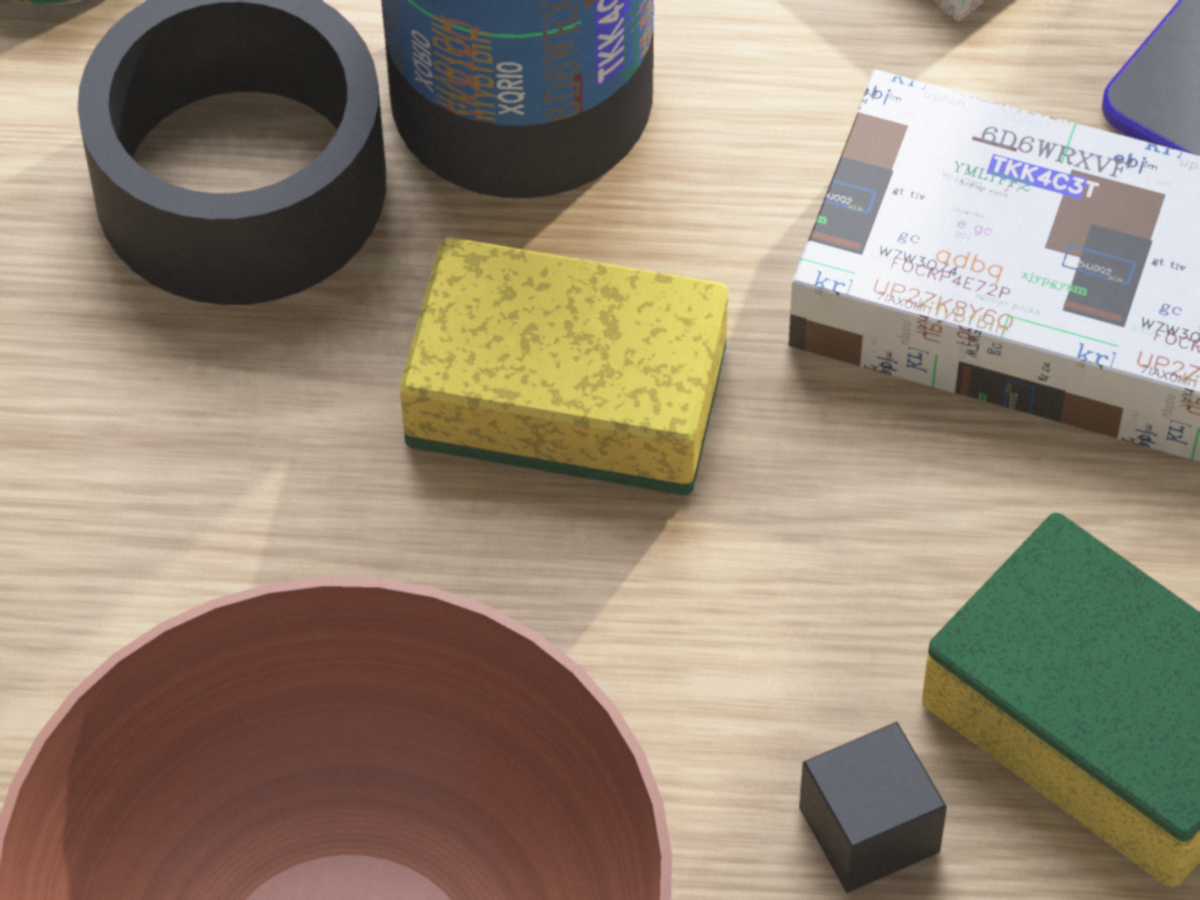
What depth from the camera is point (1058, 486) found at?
122.6 centimetres

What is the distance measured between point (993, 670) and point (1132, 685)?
4.1 centimetres

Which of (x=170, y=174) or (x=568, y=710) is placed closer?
(x=568, y=710)

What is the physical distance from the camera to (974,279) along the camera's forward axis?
48.09 inches

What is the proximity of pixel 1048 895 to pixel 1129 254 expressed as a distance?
208 mm

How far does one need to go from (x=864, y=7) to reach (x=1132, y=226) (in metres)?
0.146

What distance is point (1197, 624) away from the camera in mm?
1157

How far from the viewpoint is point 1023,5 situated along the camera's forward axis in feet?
4.351

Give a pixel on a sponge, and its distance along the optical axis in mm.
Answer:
(565,365), 1210 mm

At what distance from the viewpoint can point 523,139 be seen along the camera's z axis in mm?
1258

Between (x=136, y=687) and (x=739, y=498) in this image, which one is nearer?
(x=136, y=687)

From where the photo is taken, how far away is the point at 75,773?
3.665 ft

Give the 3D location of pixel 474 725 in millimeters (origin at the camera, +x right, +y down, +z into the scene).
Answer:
(-37, 80, 1146)

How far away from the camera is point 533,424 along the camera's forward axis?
3.959ft

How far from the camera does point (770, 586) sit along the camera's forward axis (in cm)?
120.7

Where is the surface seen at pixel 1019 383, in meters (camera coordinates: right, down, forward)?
(0.131, -0.021, 1.227)

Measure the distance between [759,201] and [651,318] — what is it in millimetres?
84
